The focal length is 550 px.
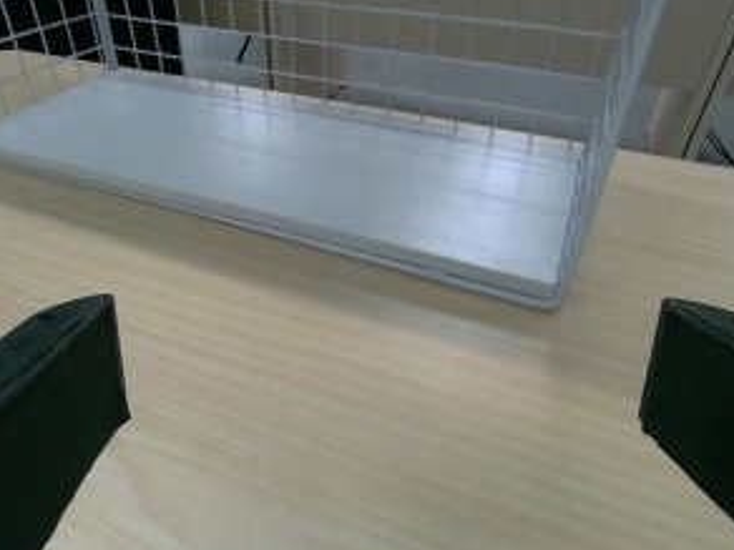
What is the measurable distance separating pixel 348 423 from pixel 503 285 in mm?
104

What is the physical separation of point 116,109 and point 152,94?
0.038m

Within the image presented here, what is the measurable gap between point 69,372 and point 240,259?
8.42 inches

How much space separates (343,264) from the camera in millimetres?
284

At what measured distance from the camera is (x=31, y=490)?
65 mm

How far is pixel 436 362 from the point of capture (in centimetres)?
23.4

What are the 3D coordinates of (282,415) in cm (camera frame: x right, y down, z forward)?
(-3.3, 5.4, 20.9)

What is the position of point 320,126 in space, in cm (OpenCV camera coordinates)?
(-3.4, -10.7, 39.3)

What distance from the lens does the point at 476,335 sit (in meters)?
0.248

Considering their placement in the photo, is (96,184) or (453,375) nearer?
(453,375)

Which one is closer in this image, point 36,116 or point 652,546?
point 652,546

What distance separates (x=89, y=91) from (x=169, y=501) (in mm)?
373

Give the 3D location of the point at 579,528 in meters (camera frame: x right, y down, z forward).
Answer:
(0.068, 0.082, 0.181)

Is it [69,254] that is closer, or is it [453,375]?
[453,375]

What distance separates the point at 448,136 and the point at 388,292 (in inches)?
6.45

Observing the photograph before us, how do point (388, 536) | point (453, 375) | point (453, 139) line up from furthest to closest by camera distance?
1. point (453, 139)
2. point (453, 375)
3. point (388, 536)

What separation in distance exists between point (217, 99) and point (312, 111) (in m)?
0.081

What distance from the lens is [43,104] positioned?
40.8cm

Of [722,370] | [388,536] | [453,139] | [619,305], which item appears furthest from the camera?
[453,139]

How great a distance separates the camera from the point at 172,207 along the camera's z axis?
31.6cm

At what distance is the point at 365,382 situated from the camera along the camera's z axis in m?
0.224

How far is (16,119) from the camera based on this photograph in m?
0.385

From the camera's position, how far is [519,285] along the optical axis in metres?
0.260
